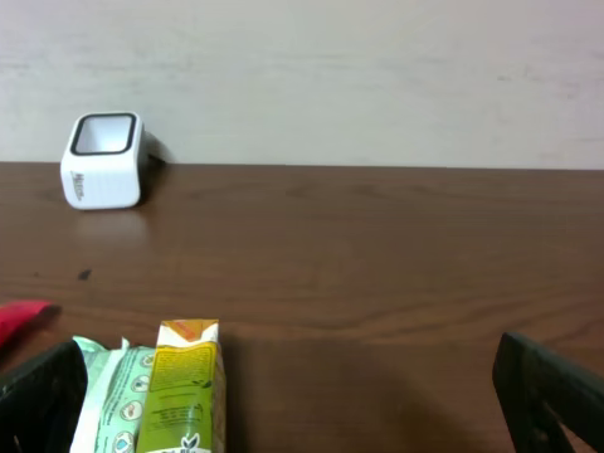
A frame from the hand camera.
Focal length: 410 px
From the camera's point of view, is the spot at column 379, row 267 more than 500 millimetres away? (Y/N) N
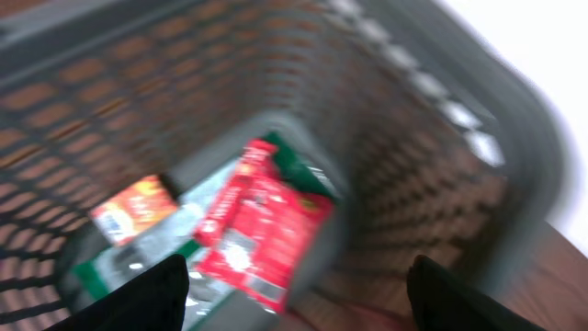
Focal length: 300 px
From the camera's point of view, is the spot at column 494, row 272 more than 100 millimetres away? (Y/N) Y
